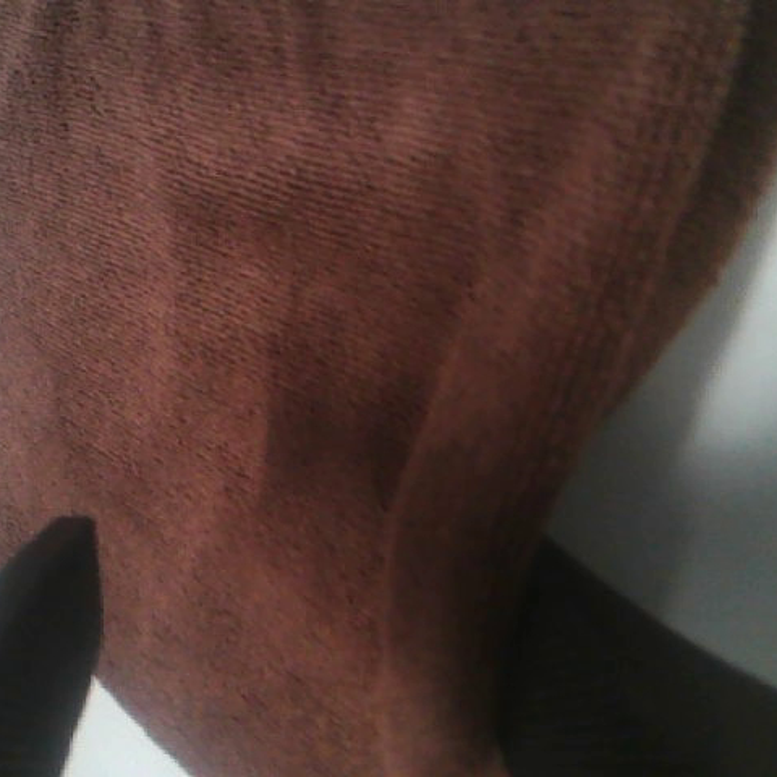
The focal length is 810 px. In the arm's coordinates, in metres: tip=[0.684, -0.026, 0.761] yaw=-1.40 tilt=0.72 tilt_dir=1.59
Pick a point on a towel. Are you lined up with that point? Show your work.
Towel: pixel (297, 293)
Going straight down, the gripper lands at: (317, 549)
Offset right in the image ≈ -0.005 m
Offset up in the image ≈ 0.040 m
Image right, in the arm's axes = (cos(yaw), sin(yaw)) = (cos(-1.40), sin(-1.40)) = (0.170, -0.985)
Image up, in the arm's axes = (-sin(yaw), cos(yaw)) = (0.985, 0.170)
Move = offset right * image right + offset up * image up = -0.005 * (0.170, -0.985) + 0.040 * (0.985, 0.170) = (0.039, 0.012) m
Target = tip + move = (0.684, -0.026) + (0.039, 0.012) = (0.723, -0.014) m
Distance to move = sqrt(0.039^2 + 0.012^2) = 0.041 m
Lined up (within 0.02 m)? 0.041 >= 0.02, so no
